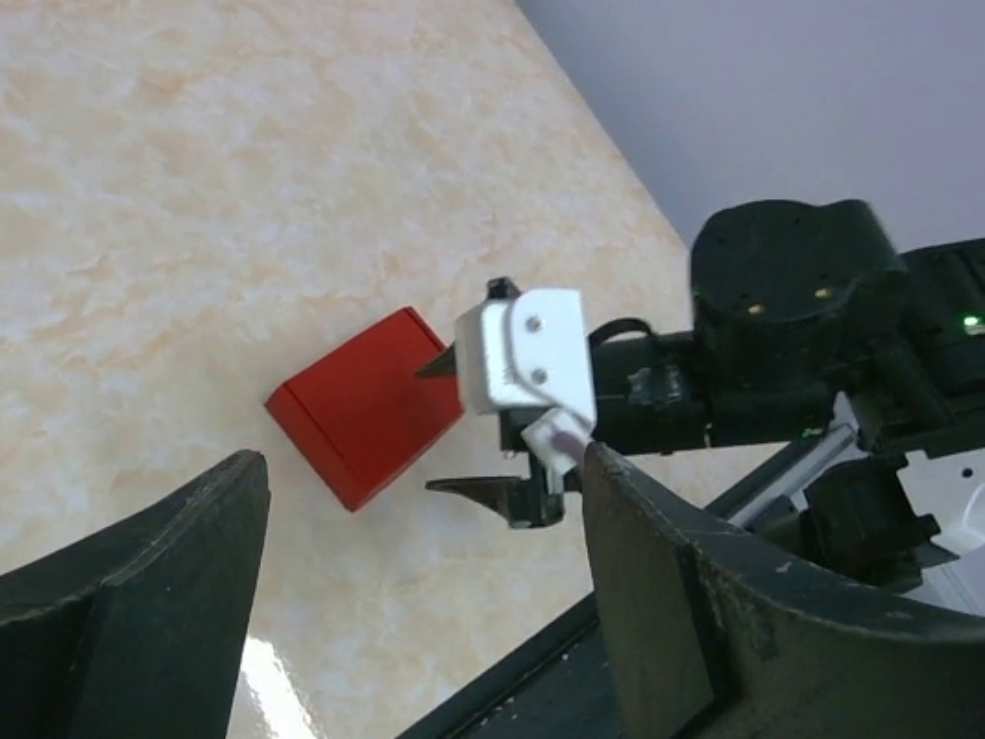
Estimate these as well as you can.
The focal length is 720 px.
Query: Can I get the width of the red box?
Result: around 3.2 inches
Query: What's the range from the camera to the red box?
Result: around 17.0 inches
